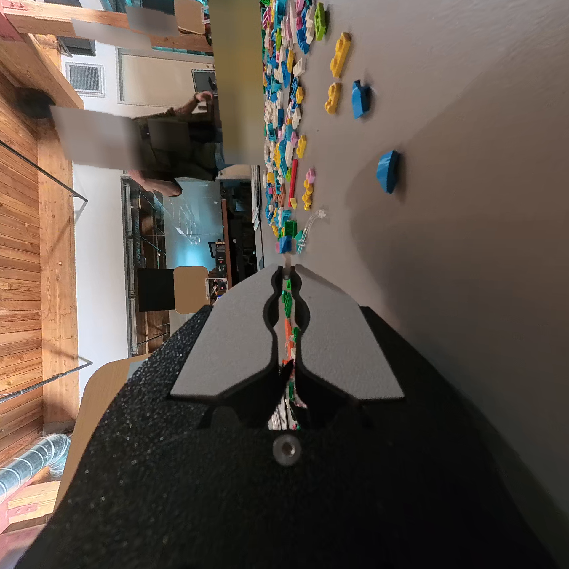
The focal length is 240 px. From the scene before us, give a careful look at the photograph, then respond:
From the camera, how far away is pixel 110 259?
3.641 meters

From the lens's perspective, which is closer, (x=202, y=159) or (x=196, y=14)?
(x=202, y=159)

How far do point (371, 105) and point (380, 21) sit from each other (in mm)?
29

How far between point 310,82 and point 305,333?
0.197 m

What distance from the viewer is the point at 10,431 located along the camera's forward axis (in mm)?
2755

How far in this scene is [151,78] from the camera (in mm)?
4003

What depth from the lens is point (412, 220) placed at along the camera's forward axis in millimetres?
89

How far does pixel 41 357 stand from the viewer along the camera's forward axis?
3262 mm

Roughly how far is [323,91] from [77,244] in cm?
463.4

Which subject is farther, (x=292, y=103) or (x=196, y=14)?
(x=196, y=14)

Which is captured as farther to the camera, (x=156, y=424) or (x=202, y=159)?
(x=202, y=159)

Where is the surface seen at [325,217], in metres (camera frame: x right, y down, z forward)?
(0.029, -0.048, 0.169)

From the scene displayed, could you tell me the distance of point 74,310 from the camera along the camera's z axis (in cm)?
340.5

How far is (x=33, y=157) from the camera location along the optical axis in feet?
11.030

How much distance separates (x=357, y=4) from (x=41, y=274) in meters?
4.710

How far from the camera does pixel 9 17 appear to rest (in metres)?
2.454

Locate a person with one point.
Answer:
[172,148]

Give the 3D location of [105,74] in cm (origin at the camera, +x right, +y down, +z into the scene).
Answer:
(-284.2, -333.8, 380.0)
